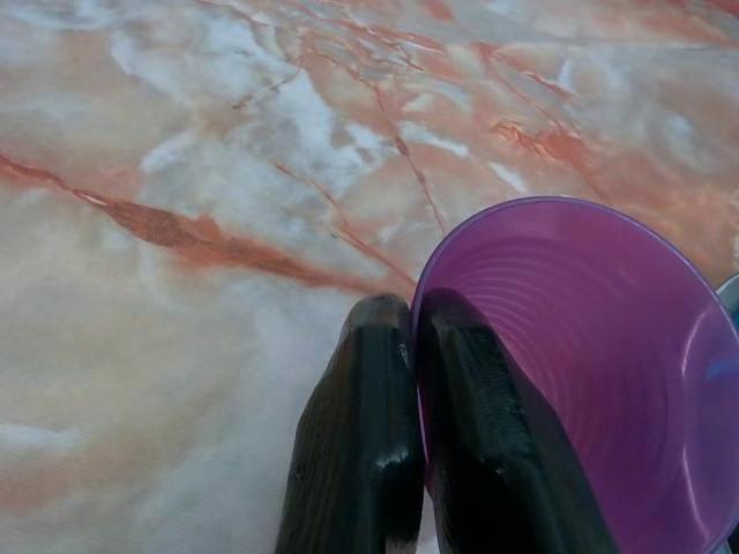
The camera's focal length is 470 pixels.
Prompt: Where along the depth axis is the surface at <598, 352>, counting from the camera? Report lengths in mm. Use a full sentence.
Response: From where the picture was taken, the surface at <598, 352> is about 121 millimetres away.

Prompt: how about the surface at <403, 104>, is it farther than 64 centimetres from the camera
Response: no

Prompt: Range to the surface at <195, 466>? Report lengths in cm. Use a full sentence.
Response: From the viewpoint of this photo, the surface at <195, 466> is 14.8 centimetres away.

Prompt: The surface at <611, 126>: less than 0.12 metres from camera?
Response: no

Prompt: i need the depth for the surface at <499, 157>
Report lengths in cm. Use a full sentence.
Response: From where the picture was taken, the surface at <499, 157> is about 25.3 centimetres away.

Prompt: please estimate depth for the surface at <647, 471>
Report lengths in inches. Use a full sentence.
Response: Along the camera's viewing axis, the surface at <647, 471> is 4.0 inches out.

